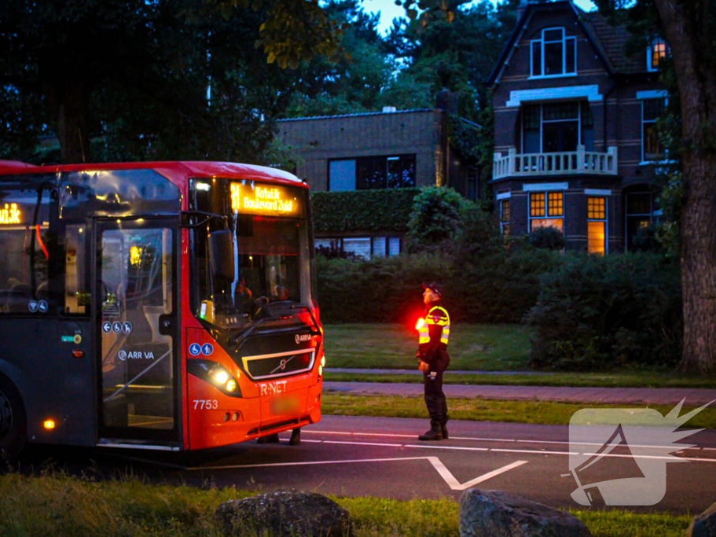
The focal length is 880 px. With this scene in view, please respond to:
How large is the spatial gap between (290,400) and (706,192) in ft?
35.0

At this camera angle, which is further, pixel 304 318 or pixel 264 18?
pixel 264 18

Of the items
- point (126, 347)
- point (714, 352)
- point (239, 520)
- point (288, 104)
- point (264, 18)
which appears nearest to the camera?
point (239, 520)

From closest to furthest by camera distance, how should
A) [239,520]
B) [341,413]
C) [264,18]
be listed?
[239,520]
[341,413]
[264,18]

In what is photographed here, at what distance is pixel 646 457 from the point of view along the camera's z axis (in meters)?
9.75

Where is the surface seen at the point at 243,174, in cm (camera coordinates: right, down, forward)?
(-126, -103, 960)

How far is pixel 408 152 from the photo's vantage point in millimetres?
40190

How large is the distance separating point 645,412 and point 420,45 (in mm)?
59758

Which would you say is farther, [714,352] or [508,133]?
[508,133]

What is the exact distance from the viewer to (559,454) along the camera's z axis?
10.2m

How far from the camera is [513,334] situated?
23274mm

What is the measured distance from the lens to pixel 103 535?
6141 mm

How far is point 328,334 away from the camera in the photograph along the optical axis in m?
25.1

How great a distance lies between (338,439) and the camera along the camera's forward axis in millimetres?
11427

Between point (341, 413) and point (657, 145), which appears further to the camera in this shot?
point (657, 145)

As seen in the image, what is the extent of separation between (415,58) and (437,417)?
209 ft

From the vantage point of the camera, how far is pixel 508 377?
1776 cm

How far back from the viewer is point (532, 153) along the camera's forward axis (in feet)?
119

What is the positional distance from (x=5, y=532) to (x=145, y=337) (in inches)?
132

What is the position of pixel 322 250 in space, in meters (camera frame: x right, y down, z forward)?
(-1.58, -0.81, 39.30)

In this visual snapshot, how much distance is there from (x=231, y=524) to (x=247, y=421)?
10.1 ft

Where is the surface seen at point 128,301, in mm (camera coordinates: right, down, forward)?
(-2450, 352, 9352)

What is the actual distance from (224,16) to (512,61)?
1095 inches
